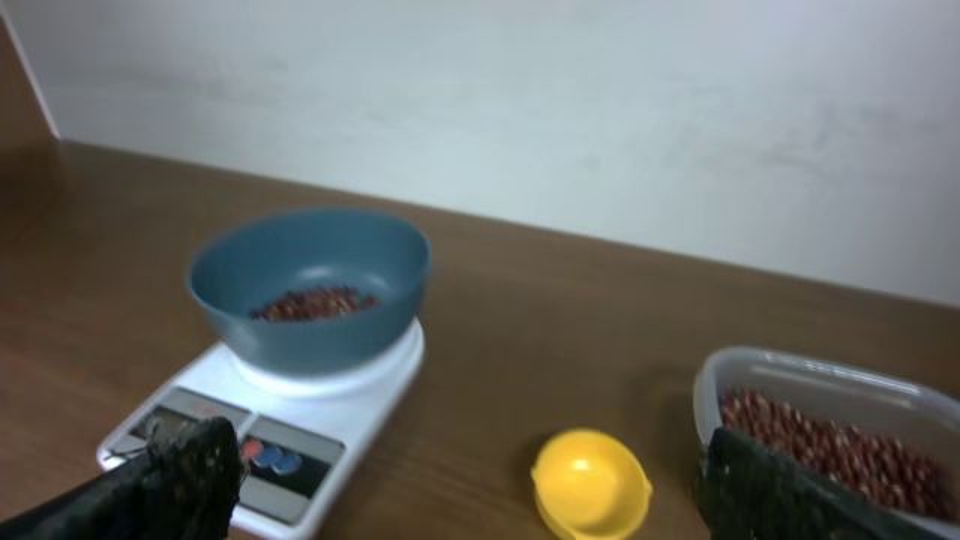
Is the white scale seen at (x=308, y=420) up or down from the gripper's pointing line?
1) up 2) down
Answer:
2
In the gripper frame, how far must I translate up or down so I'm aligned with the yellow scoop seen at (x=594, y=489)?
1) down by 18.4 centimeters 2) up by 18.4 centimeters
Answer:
1
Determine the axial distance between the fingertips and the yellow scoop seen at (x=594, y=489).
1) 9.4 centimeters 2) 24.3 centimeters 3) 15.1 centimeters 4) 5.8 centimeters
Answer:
3
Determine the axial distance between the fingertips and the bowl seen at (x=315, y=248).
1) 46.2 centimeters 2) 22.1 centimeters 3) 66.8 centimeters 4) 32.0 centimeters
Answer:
4
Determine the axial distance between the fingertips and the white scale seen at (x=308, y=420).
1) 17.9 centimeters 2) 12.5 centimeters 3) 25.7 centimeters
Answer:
1
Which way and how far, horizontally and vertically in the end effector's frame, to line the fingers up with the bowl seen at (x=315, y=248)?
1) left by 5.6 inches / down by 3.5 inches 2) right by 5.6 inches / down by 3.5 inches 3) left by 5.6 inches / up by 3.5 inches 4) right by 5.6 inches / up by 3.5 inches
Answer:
1
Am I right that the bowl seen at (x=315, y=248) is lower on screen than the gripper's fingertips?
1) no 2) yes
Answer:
1
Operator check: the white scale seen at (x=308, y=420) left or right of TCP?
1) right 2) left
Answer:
2
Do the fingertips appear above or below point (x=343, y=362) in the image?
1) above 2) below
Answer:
2
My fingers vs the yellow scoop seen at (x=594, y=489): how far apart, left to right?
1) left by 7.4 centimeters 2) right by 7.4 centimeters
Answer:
2
